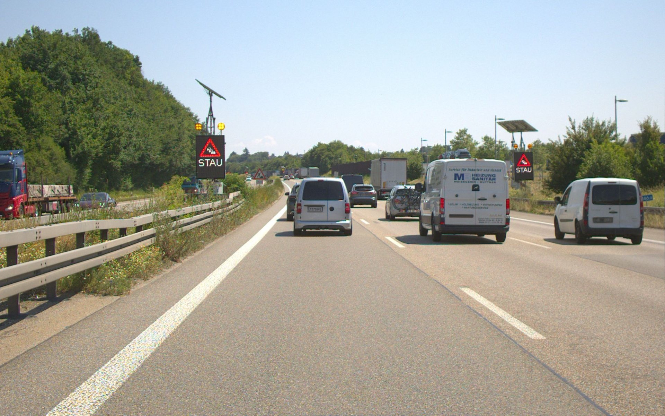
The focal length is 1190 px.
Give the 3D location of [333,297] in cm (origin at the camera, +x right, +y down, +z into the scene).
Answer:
(4, 126, 1598)

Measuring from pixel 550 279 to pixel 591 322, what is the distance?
5848 millimetres

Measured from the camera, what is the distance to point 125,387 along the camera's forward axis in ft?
29.4

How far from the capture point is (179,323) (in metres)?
13.1

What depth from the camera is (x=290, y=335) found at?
12096 millimetres

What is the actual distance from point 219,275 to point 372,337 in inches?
310

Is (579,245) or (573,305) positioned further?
(579,245)

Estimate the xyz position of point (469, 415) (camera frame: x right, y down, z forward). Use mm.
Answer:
(927, 1402, 7916)

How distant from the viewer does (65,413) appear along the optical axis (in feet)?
26.1

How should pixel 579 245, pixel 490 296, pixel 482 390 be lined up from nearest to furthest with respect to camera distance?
pixel 482 390 < pixel 490 296 < pixel 579 245

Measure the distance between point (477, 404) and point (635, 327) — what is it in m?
5.15

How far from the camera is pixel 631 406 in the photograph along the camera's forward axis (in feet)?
27.2

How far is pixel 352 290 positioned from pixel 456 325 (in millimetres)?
4410

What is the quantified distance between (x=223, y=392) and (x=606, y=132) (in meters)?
73.4

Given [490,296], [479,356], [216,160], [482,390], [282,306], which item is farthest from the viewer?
[216,160]

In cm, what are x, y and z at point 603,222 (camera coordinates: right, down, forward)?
(707, 48, 3073)

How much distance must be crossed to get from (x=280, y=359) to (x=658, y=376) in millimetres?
3215

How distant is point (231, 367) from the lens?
9978mm

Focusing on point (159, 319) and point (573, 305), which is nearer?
point (159, 319)

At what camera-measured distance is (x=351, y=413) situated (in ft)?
26.4

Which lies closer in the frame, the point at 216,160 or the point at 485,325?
the point at 485,325

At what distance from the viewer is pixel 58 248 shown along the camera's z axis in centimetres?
1542

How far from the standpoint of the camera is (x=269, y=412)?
807 cm
